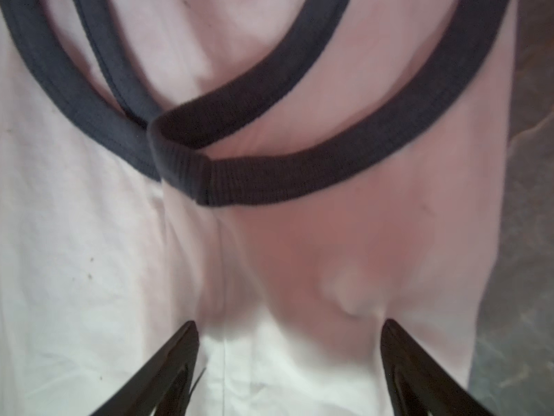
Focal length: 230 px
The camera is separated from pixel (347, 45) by 9 centimeters.
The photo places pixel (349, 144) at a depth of 9 centimeters.
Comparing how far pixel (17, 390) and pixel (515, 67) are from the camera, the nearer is pixel (515, 67).
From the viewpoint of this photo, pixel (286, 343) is 10 centimeters away.
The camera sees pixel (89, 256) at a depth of 11 centimeters.
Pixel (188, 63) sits 10 centimeters from the camera.
